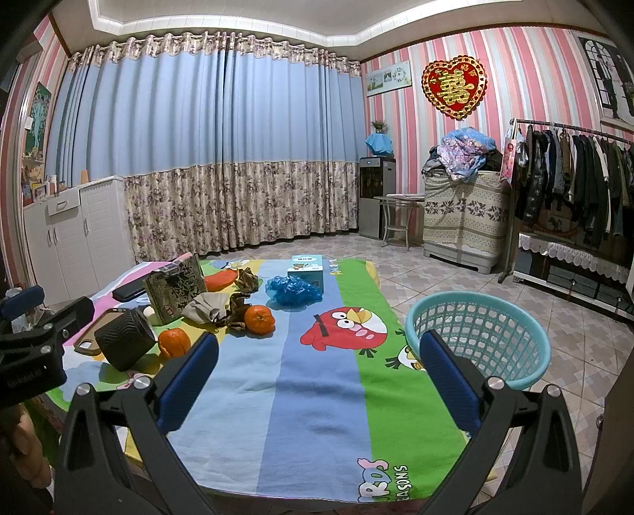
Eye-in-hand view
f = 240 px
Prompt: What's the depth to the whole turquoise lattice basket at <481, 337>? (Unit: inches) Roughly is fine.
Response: I'd say 15 in.

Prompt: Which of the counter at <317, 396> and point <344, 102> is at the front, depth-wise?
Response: the counter at <317, 396>

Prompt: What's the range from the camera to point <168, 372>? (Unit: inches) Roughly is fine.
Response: 3 in from the camera.

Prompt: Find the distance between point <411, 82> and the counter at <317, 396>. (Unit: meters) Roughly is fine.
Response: Around 3.26 m, point to point.

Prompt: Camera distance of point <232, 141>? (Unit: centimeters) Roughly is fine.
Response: Maybe 224 cm.

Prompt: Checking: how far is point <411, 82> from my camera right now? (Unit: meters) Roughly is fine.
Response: 2.24 m, roughly.

